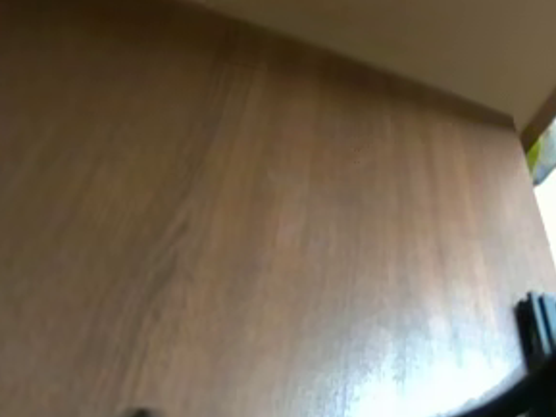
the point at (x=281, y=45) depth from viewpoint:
79.3 centimeters.
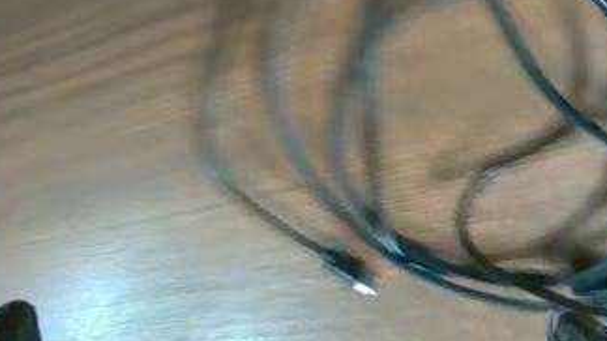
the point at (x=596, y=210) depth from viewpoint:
22.1 centimeters.
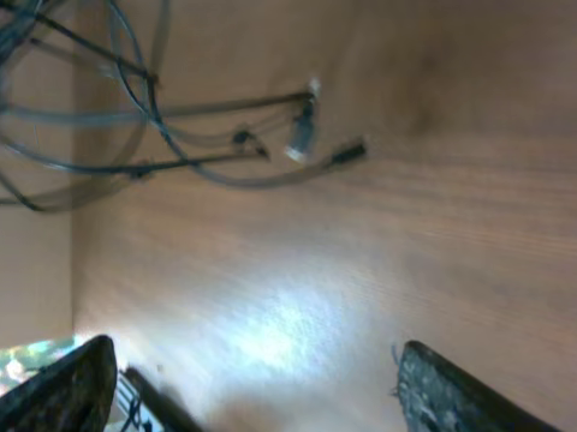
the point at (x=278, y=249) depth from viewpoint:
36.2 centimeters.
